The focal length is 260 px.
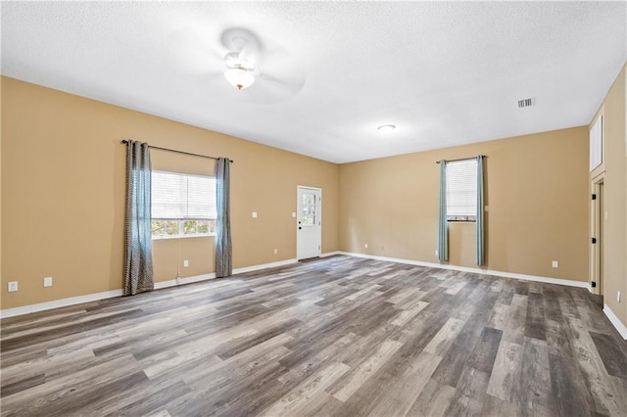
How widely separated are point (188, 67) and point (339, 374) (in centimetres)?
360

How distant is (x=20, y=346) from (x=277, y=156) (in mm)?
5390

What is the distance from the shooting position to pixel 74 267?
3.83 meters

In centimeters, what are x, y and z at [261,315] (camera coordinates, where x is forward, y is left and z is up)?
(340, 68, -139)

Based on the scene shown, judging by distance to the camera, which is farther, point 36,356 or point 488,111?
point 488,111

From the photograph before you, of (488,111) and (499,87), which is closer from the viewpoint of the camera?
(499,87)

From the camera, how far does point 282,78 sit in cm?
332

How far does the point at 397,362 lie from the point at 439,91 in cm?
339

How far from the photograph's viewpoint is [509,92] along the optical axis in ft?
11.8

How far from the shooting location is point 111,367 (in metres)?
2.27

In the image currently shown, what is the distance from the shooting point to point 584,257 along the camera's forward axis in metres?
4.84

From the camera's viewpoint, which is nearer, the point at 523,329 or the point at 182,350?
the point at 182,350

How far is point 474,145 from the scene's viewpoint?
6.08 m

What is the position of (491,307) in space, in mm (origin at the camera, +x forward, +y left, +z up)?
(3760, -2551, -1427)

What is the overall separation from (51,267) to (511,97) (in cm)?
692

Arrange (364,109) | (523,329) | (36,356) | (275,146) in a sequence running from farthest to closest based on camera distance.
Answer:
(275,146) > (364,109) > (523,329) > (36,356)

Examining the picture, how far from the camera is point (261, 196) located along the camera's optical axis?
6387 millimetres

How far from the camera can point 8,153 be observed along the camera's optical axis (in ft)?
11.0

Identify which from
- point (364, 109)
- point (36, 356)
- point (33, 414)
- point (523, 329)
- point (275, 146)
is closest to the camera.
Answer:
point (33, 414)

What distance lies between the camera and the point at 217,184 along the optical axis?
5.48 metres

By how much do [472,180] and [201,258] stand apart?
245 inches

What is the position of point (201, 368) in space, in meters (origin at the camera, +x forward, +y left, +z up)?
(2.25, 0.96, -1.37)

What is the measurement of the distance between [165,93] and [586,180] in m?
7.36
